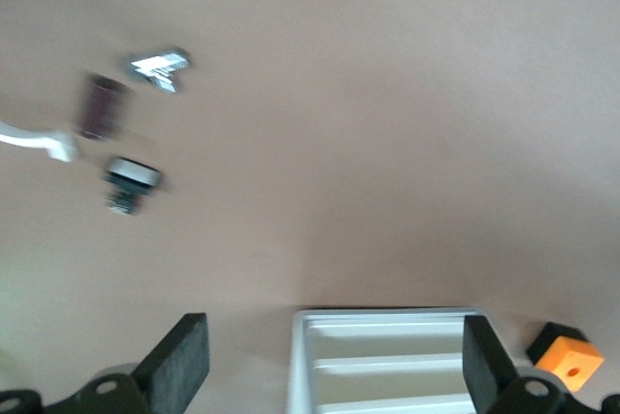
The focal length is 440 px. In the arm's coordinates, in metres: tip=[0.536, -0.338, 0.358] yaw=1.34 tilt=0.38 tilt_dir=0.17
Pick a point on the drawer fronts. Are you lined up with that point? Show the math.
Drawer fronts: pixel (388, 372)
Spot straight below the gripper: (302, 97)
Error right in the image ≈ 0.081 m
Error up in the image ≈ -0.349 m
Image right, in the arm's axes = (cos(yaw), sin(yaw)) = (cos(1.34), sin(1.34)) = (0.229, 0.973)
Image up, in the arm's axes = (-sin(yaw), cos(yaw)) = (-0.973, 0.229)
Move = error right × image right + error up × image up = 0.081 × (0.229, 0.973) + (-0.349) × (-0.973, 0.229) = (0.358, -0.001) m
Goal = tip + move = (0.536, -0.338) + (0.358, -0.001) = (0.894, -0.339) m
Distance to move = √(0.358² + (-0.001)²) = 0.358 m
Lined up (within 0.02 m)? 0.358 ≥ 0.02, so no
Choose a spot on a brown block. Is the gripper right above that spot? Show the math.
Brown block: pixel (101, 106)
Spot straight below the gripper: (302, 97)
Error right in the image ≈ -0.204 m
Error up in the image ≈ 0.008 m (as if seen from straight overhead; perspective puts the point's pixel below the landing spot)
Image right, in the arm's axes = (cos(yaw), sin(yaw)) = (cos(1.34), sin(1.34)) = (0.229, 0.973)
Image up, in the arm's axes = (-sin(yaw), cos(yaw)) = (-0.973, 0.229)
Move = error right × image right + error up × image up = -0.204 × (0.229, 0.973) + 0.008 × (-0.973, 0.229) = (-0.054, -0.197) m
Goal = tip + move = (0.536, -0.338) + (-0.054, -0.197) = (0.482, -0.535) m
Distance to move = √((-0.054)² + (-0.197)²) = 0.204 m
Lined up (within 0.02 m)? 0.204 ≥ 0.02, so no
